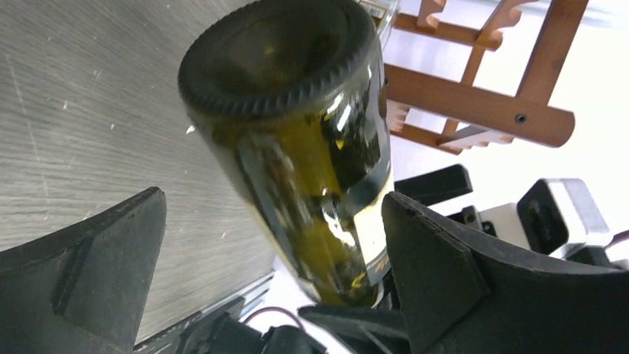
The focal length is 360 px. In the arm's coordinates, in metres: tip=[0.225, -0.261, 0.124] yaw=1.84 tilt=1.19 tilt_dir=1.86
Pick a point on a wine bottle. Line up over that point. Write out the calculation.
Wine bottle: pixel (282, 71)
Where the gripper would land: (272, 199)
Gap right in the image ≈ 0.016 m
Gap up in the image ≈ 0.053 m
Image right, in the arm's axes = (cos(yaw), sin(yaw)) = (cos(1.84), sin(1.84)) = (-0.266, 0.964)
Image up, in the arm's axes = (-sin(yaw), cos(yaw)) = (-0.964, -0.266)
Move = gap right × image right + gap up × image up = 0.016 × (-0.266, 0.964) + 0.053 × (-0.964, -0.266) = (-0.055, 0.001) m
Target = tip + move = (0.225, -0.261) + (-0.055, 0.001) = (0.170, -0.260) m
Length of the move = √((-0.055)² + 0.001²) = 0.055 m
Lined up already (within 0.02 m)? 0.055 ≥ 0.02, so no
